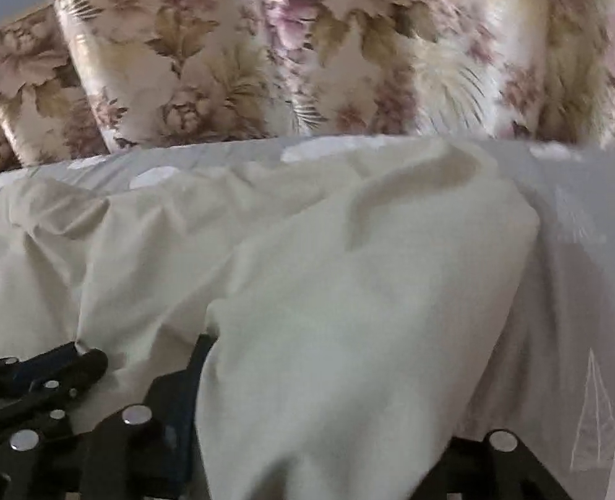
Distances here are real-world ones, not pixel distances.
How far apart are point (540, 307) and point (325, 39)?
0.348 metres

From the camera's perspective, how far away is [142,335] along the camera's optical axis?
7.60 inches

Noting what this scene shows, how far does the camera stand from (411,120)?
49.4 centimetres

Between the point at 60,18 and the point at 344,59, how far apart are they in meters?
0.360

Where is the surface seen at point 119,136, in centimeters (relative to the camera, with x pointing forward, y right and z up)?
(44.7, -24.7, 15.3)

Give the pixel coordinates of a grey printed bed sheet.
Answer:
[600,283]

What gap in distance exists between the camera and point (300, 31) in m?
0.378

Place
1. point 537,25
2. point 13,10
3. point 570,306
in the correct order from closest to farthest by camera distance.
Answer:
point 570,306, point 537,25, point 13,10

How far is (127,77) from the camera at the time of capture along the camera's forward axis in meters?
0.398

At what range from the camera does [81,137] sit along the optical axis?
54.1 cm

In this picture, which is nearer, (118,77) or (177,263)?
(177,263)

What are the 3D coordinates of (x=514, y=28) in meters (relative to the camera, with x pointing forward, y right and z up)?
(0.305, 0.224, 0.226)

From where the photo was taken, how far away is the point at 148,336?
188 millimetres

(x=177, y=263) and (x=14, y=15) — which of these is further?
(x=14, y=15)

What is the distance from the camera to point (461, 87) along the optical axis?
1.325 feet

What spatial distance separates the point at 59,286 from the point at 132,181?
7.36 inches

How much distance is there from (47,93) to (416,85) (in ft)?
1.815

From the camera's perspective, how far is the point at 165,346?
0.177 metres
